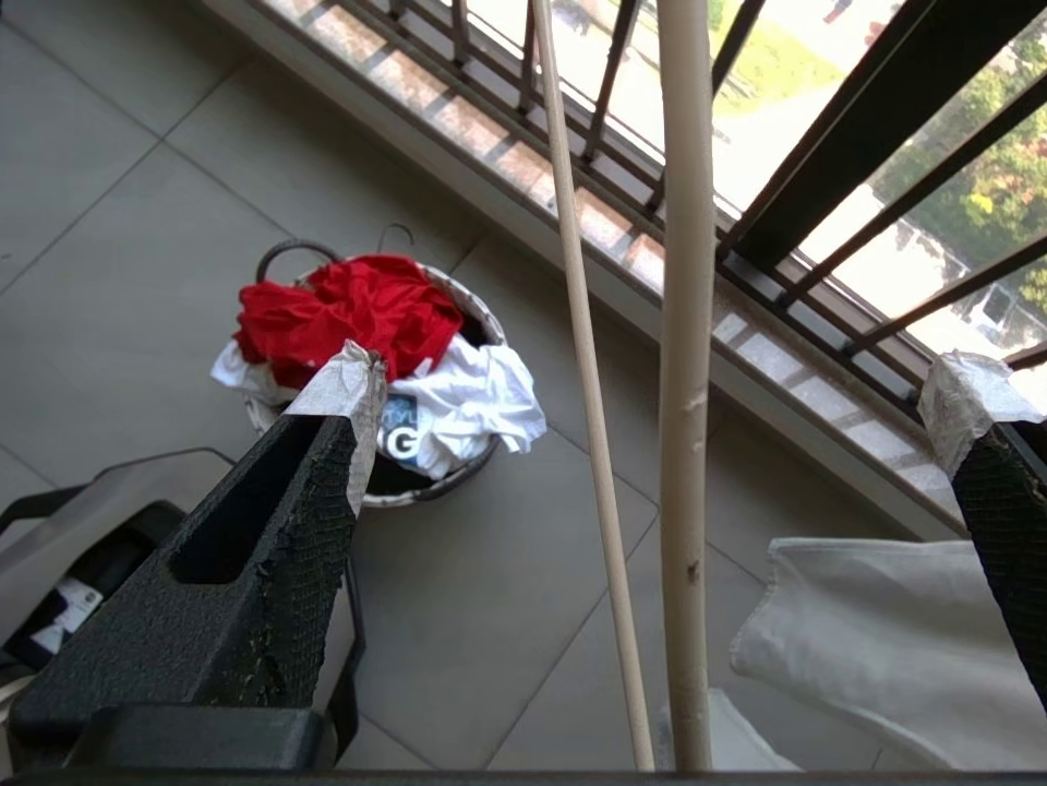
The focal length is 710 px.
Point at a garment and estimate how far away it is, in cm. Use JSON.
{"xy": [347, 311], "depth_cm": 92.5}
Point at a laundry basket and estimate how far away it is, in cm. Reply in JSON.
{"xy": [484, 316], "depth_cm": 103.1}
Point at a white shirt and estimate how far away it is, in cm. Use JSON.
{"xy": [466, 405], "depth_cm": 97.8}
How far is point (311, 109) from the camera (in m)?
1.421
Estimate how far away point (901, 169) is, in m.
0.790
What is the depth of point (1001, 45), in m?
0.592
